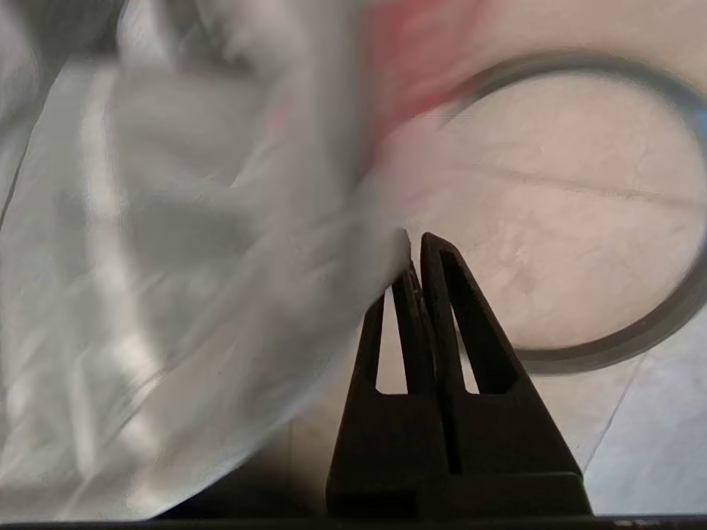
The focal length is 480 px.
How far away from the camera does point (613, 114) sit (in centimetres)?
30.4

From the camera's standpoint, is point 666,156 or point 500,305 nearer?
point 666,156

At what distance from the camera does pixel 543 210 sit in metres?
0.344

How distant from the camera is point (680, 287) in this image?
353 millimetres

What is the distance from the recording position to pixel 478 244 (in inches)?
14.41

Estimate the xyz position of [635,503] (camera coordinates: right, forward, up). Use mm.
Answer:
(297, 474, -252)

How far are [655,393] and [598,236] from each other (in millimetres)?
171

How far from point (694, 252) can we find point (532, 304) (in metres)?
0.125

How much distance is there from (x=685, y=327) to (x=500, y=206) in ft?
0.625

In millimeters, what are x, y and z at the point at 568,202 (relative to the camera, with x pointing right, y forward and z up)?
(159, 339, 46)

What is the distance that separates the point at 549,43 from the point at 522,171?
85 millimetres

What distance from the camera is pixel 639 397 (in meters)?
0.409

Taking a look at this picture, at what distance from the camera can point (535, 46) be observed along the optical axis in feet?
0.973

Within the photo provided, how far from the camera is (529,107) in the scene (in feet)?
1.028

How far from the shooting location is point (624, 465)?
449 mm

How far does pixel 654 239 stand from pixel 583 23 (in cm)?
16.5

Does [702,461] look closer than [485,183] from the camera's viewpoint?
No

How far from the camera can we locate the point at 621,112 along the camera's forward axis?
303 millimetres

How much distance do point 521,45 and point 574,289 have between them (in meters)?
0.191

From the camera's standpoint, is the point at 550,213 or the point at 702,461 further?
the point at 702,461

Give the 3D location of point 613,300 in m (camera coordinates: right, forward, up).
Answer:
(0.212, 0.370, -0.029)
